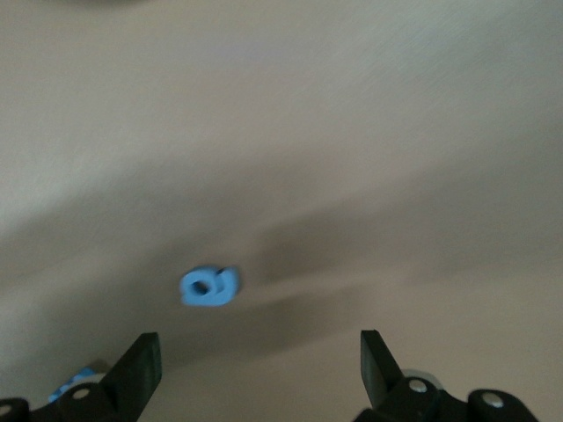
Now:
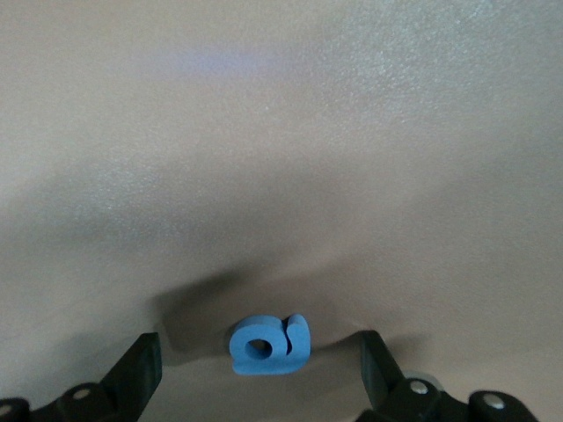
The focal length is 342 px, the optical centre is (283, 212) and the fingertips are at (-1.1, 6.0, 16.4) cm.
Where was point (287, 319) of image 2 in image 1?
[223, 268]
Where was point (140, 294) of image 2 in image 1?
[120, 251]
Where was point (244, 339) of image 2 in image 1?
[190, 281]
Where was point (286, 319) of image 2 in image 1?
[223, 268]
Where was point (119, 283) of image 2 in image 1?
[107, 243]
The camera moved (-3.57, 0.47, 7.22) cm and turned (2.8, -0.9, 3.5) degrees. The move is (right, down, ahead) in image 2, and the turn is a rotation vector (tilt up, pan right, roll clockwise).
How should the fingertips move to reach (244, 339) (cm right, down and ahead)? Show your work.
In image 1: (190, 281)
Lens distortion: small
Without the rotation = (190, 281) rotated by (-2.8, 0.9, -3.5) degrees = (200, 304)
Shift in x = 200 - 244 = -44 px
Pixels from centre = 200 - 283 = -83 px
Depth = (focal length * move right - pixels from centre * move ahead) / shift = (342 * (-3.57) - (-83) * 7.22) / (-44) = (-1220.94 - (-599.26)) / (-44) = -621.68 / (-44) = 14.1 cm
Right of the camera = (x - centre x) * depth / focal length = (244 - 283) * 14.1 / 342 = -1.6 cm
Down from the camera = (y - centre y) * depth / focal length = (339 - 212) * 14.1 / 342 = 5.2 cm
Offset = (right, down, depth) - fingertips = (-1.6, 5.2, 14.1) - (-1.1, 6.0, 16.4) = (-0.5, -0.8, -2.3) cm
Between the fingers? yes
